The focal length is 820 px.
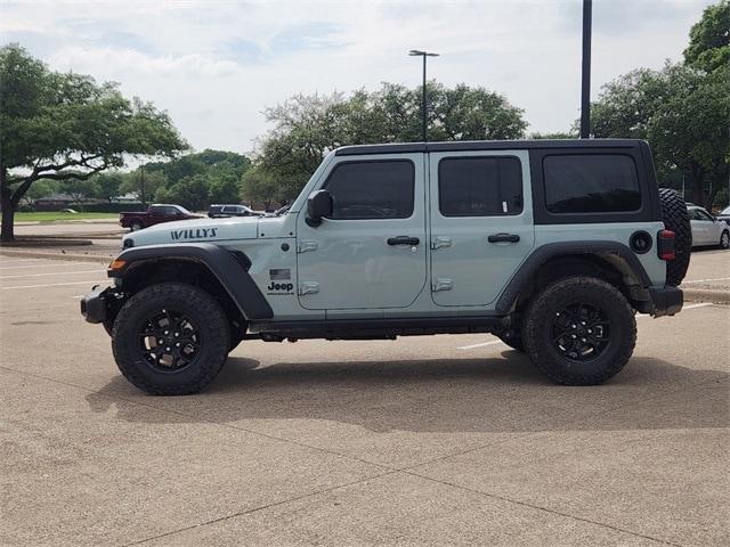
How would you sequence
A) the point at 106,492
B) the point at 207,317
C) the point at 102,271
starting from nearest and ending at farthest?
1. the point at 106,492
2. the point at 207,317
3. the point at 102,271

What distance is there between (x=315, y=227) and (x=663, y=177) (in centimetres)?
6149

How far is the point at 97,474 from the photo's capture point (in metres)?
4.56

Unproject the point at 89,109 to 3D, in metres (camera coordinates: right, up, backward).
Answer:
(-11.06, 6.57, -33.03)

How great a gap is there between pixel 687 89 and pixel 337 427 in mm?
45099

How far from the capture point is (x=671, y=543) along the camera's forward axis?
3551 mm

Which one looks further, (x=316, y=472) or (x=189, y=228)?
(x=189, y=228)

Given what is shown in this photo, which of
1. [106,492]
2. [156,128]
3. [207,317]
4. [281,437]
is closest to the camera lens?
[106,492]

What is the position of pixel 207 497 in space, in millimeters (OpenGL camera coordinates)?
(-802, -1137, -4176)

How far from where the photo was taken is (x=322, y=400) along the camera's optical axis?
6.33 m

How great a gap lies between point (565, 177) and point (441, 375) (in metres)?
2.01

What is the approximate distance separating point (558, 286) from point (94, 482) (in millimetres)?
3882

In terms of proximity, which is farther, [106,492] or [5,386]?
[5,386]

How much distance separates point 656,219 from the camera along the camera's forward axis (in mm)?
6809

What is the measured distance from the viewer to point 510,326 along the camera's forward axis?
6988 mm

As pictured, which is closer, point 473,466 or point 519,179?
point 473,466

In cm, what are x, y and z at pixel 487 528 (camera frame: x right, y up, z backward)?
(56, -116, -373)

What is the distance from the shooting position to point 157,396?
21.5 feet

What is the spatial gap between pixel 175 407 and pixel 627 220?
154 inches

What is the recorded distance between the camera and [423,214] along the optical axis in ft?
22.1

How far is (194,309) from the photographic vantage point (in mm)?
6523

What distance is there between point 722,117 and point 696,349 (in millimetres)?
37563

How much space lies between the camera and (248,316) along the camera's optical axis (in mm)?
6625
